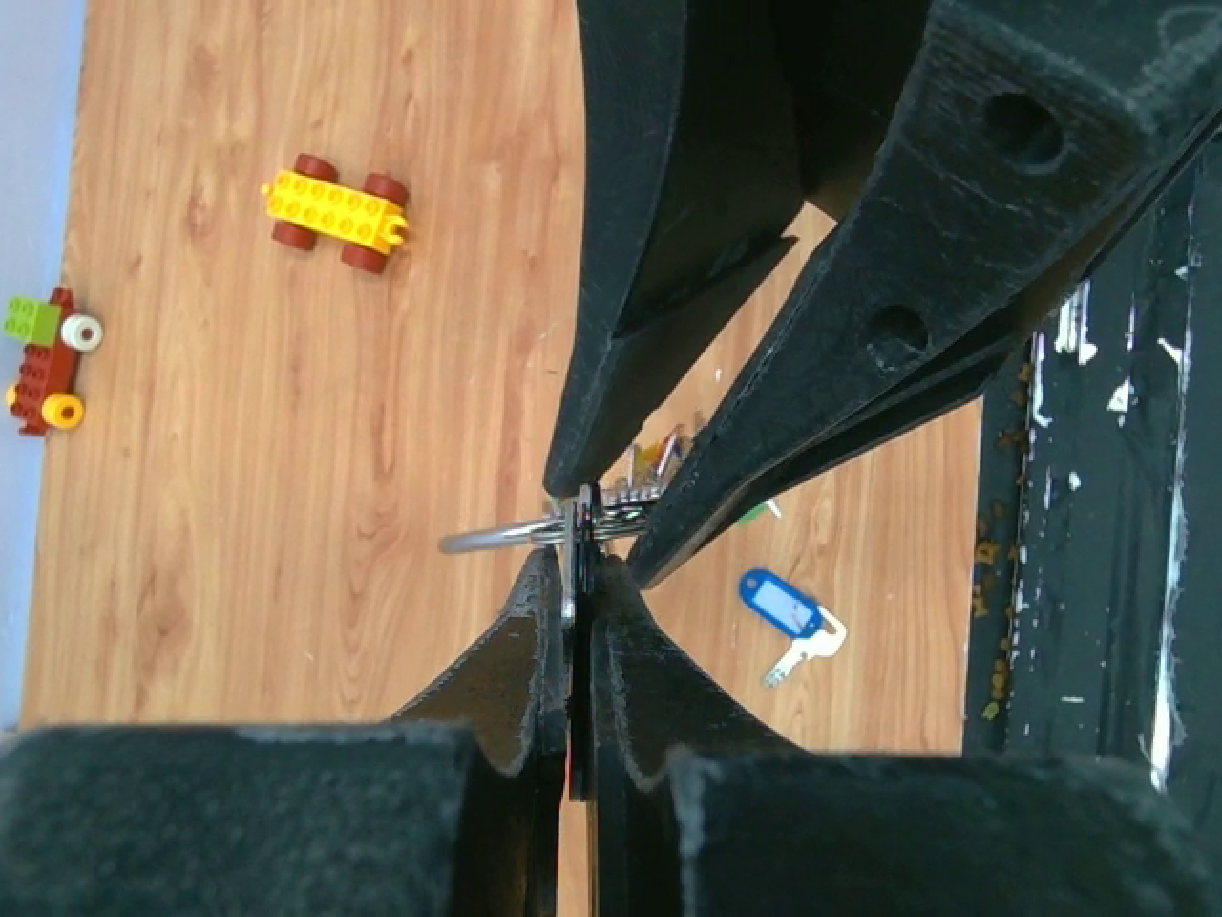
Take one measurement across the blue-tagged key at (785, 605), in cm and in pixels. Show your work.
Real size ≈ 4.8 cm
Edge pixels: (743, 575), (817, 629)
Size in the image = √((817 - 743)² + (629 - 575)²) = 92 px
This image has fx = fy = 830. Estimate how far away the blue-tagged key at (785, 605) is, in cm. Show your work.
Distance = focal length · real size / size in the image = 830 · 4.8 / 92 = 43.3 cm
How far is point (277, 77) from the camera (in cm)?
60.5
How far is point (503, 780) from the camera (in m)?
0.039
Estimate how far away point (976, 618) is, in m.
0.422
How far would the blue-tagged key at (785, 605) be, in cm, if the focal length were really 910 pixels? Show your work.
Distance = focal length · real size / size in the image = 910 · 4.8 / 92 = 47.5 cm
